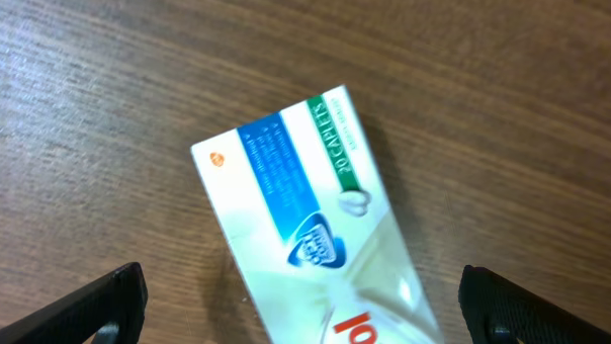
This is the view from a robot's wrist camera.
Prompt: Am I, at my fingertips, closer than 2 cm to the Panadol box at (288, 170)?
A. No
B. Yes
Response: A. No

